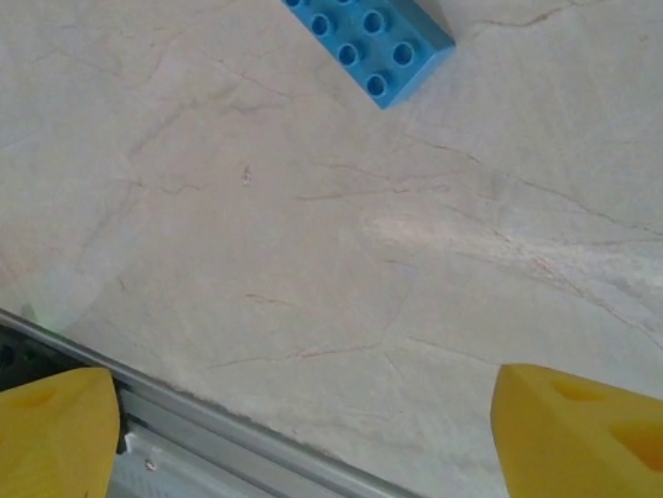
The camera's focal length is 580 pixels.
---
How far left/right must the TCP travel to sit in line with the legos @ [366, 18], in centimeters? Something like 2.4 cm to the right.
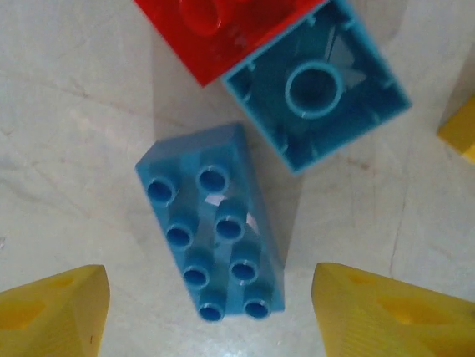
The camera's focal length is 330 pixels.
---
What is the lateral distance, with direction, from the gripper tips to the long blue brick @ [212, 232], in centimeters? My estimate is 0.1 cm to the right.
